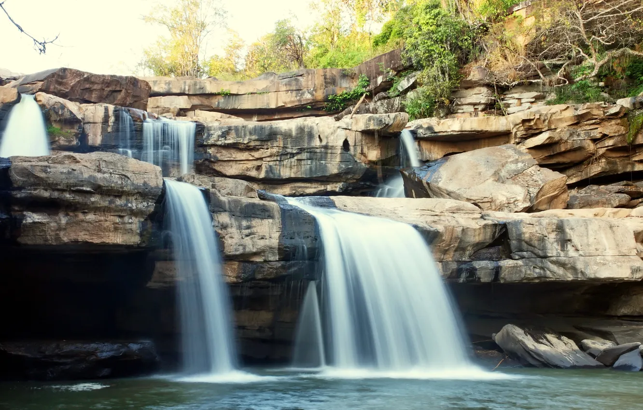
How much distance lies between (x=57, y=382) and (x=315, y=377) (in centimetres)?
392

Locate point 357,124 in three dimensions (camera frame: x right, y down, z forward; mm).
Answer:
(1026, -2306, 14805)

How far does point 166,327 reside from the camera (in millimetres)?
9750

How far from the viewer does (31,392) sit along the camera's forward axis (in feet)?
22.6

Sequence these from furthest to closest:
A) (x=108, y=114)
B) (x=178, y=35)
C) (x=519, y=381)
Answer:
(x=178, y=35) > (x=108, y=114) > (x=519, y=381)

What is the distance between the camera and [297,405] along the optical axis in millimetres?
6164

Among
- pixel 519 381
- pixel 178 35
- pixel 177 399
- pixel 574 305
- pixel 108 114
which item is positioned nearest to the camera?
pixel 177 399

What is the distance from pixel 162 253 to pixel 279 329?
9.46 ft

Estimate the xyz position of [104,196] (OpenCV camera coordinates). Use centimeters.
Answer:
(-318, -13, 761)

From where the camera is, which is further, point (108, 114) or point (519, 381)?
point (108, 114)

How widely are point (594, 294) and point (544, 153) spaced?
5.52 metres

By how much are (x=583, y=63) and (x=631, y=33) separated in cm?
174

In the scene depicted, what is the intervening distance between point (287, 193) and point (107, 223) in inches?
303

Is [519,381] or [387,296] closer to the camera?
[519,381]

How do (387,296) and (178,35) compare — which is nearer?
(387,296)

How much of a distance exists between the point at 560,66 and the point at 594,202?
6716 millimetres

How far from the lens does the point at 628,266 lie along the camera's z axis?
9914mm

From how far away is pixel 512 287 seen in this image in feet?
36.8

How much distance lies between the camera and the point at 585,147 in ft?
49.8

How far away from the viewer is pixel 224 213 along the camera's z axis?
28.6ft

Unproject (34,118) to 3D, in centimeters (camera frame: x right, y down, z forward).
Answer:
(-769, -232, 1391)

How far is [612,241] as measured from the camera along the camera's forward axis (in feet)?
33.2

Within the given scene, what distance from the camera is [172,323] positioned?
9672mm
